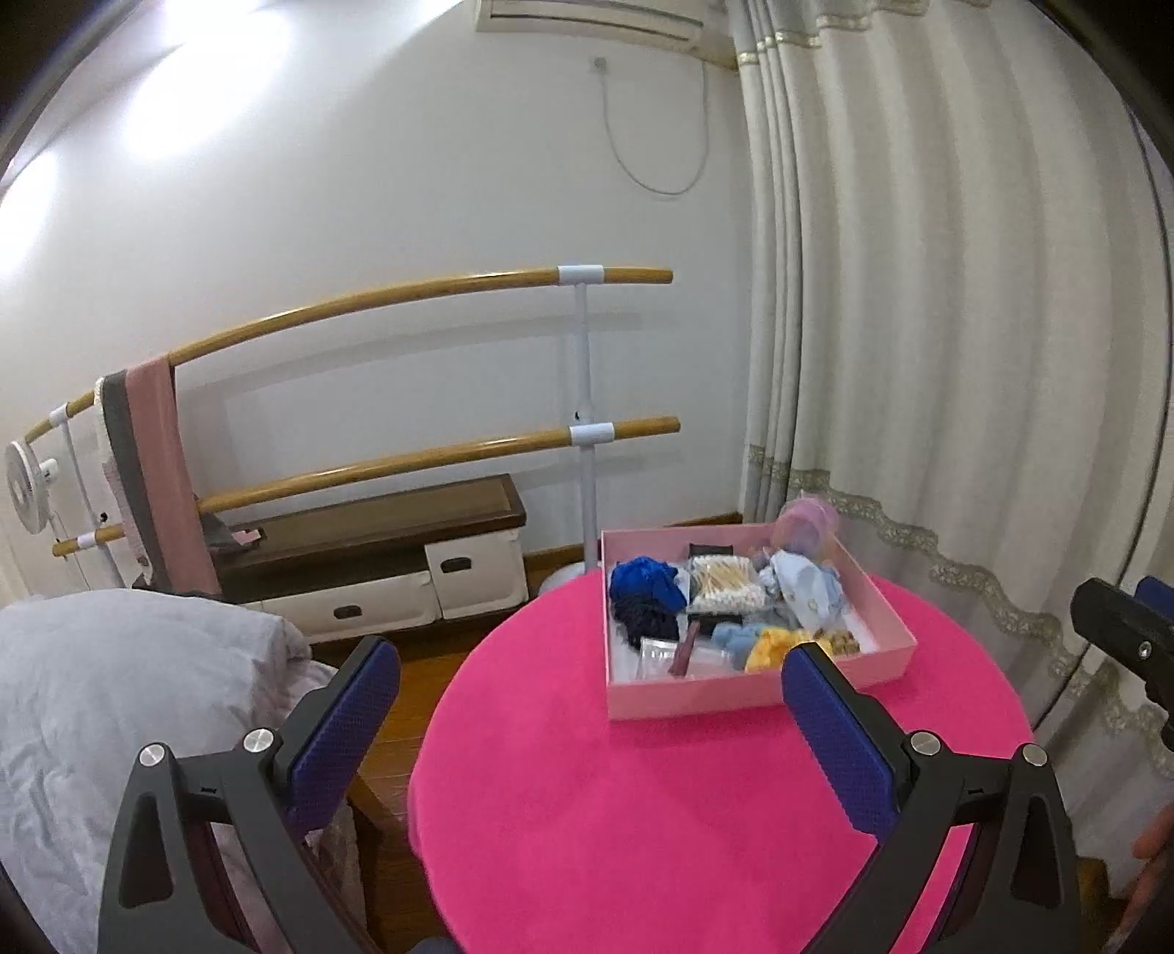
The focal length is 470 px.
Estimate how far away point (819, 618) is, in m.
0.411
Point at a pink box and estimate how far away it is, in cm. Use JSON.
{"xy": [739, 690], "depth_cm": 35.7}
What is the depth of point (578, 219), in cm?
135.6
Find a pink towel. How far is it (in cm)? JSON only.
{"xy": [193, 571], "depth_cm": 105.5}
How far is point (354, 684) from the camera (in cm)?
8.7
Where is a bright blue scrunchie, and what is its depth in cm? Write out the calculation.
Pixel: (637, 577)
Edge pixels: (611, 574), (679, 588)
Apparent size = √((679 - 611)² + (588 - 574)²) = 69 px
True size ≈ 7.5 cm
Depth = focal length × true size / apparent size = 470 × 7.5 / 69 = 51.1 cm
